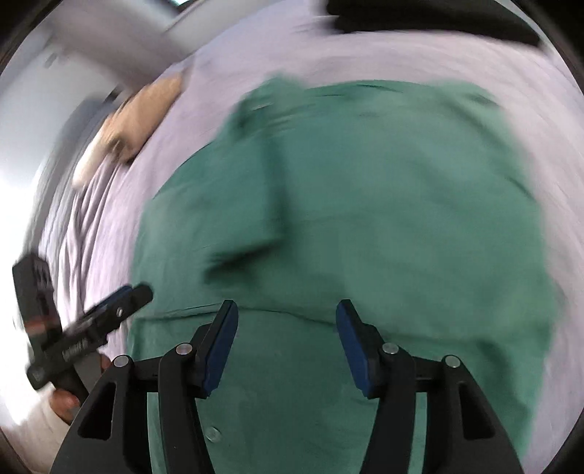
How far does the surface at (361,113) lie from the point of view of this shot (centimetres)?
roughly 16.5 cm
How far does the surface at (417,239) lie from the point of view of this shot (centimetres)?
roughly 12.3 cm
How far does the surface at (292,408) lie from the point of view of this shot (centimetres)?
roughly 13.2 cm
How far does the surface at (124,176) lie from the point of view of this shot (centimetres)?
roughly 55.9 cm
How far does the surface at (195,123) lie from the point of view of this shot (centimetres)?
roughly 35.1 cm
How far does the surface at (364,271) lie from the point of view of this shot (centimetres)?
roughly 13.5 cm
